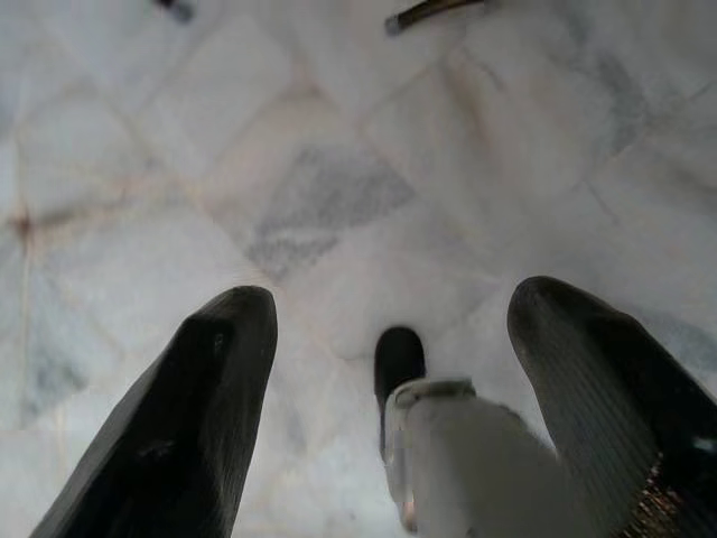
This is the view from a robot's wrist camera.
<question>Please tell me the depth of the tiled floor @ [337, 168] as seen from the camera.</question>
<answer>Roughly 67.9 cm</answer>
<question>Under 140 cm from the camera, point [495, 225]?</question>
<answer>Yes</answer>
<question>What's the depth of point [267, 100] in this frame?</question>
<answer>Roughly 69.2 cm</answer>
<question>i need the depth for point [278, 456]</question>
<answer>Roughly 65.0 cm</answer>
<question>Estimate the distance from the camera to point [492, 35].</question>
<answer>Roughly 70.1 cm</answer>
<question>Can you tell how far point [510, 29] is from the camera?</question>
<answer>Roughly 70.7 cm</answer>
<question>What's the camera's distance to point [271, 113]?</question>
<answer>Roughly 69.0 cm</answer>
